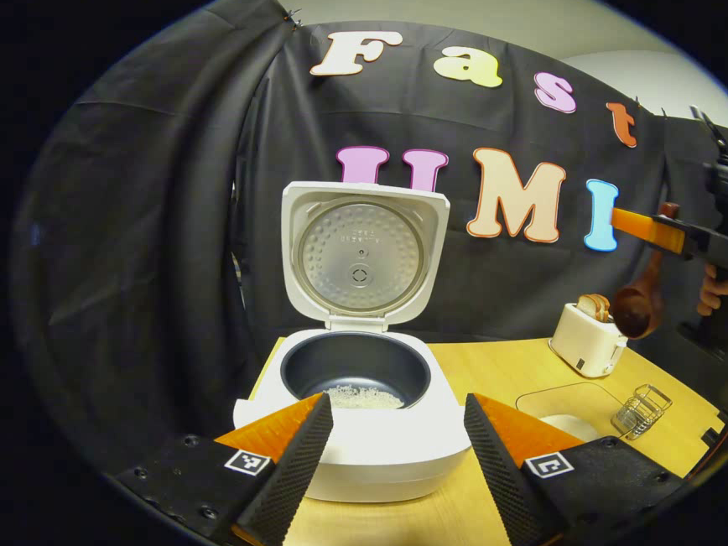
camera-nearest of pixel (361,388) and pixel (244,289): pixel (361,388)
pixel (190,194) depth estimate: 0.531 m
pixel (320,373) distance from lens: 0.402 m
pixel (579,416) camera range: 0.342 m
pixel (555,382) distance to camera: 0.486 m
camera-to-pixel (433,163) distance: 0.706 m
